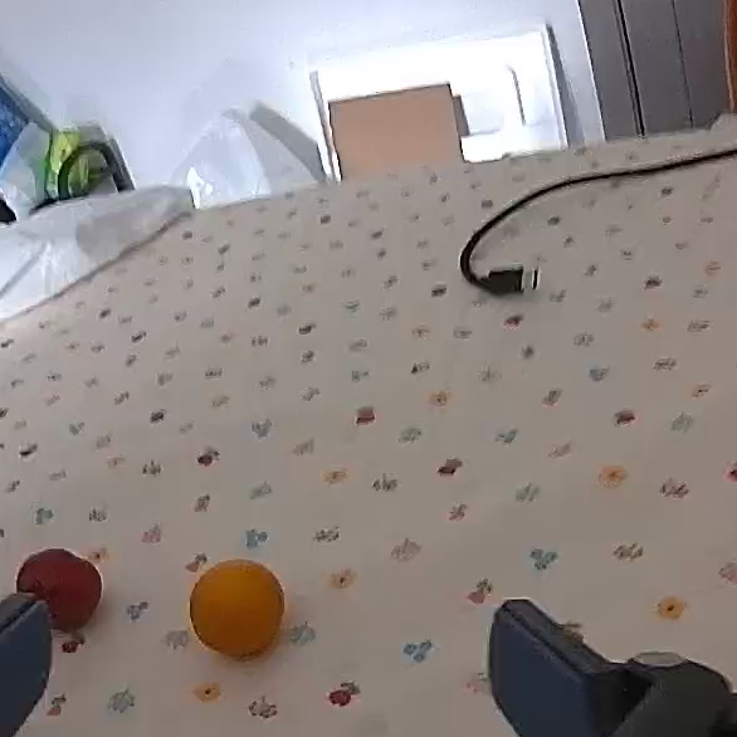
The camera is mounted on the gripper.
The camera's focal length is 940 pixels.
In reality, the small round orange fruit at (x=237, y=598) is 2.4 centimeters wide.
